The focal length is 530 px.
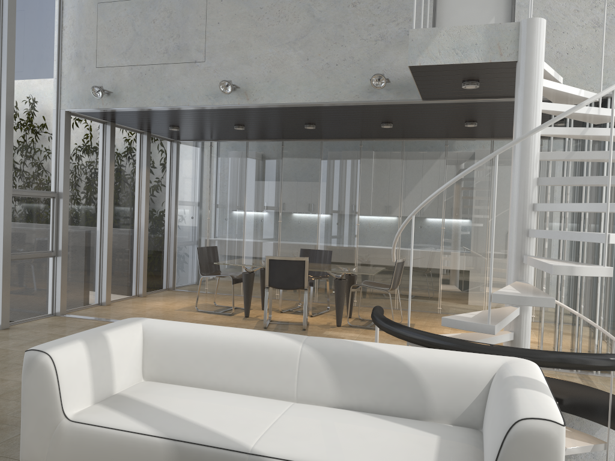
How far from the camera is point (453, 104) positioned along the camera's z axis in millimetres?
5745

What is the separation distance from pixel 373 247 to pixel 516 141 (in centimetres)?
533

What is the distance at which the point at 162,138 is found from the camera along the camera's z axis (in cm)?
927

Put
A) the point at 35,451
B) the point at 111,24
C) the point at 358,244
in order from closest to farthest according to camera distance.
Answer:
the point at 35,451, the point at 111,24, the point at 358,244

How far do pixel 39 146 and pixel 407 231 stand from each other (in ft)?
17.5

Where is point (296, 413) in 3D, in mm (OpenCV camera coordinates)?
(-59, 975, 2839)

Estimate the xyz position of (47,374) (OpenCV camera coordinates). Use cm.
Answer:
(-132, 73, 271)

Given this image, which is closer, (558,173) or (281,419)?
(281,419)

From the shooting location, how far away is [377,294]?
28.0 feet

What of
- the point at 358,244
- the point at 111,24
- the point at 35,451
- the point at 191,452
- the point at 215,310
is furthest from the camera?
the point at 358,244

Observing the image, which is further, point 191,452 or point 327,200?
point 327,200

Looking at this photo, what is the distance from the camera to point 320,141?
348 inches

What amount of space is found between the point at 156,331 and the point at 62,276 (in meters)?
4.25

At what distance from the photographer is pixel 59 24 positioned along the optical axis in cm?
689

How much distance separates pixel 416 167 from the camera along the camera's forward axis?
8318 millimetres

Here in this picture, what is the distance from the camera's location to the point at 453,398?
2.79m

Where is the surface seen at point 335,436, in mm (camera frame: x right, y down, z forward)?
(134, 989, 2560)

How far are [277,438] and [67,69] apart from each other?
6.10 metres

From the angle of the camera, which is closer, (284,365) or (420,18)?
(284,365)

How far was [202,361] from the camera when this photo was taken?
323cm

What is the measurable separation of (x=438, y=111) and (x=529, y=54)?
2084mm

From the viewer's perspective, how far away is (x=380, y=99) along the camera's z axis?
5696 mm

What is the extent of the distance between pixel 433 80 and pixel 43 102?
4859 mm
